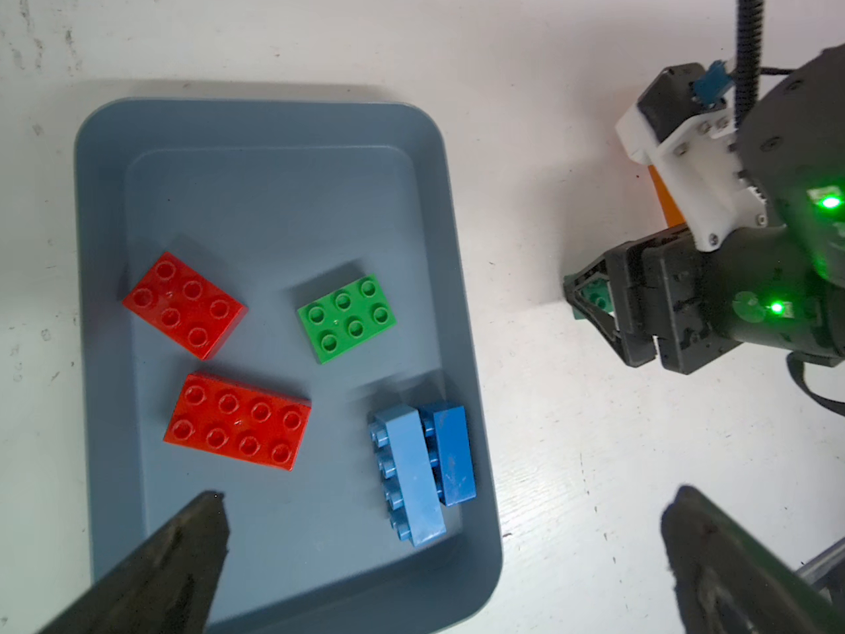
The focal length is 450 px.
Q: Sliding a ruler held flat across the picture from its top edge downward, which of the light green brick located at x=347, y=318 or the light blue brick located at x=407, y=476 does the ruler reach first?
A: The light green brick.
Q: Which edge of the light green brick located at x=347, y=318, left or right as the camera sees it, should a person grab to hold it at the end farthest from the gripper?
A: Left.
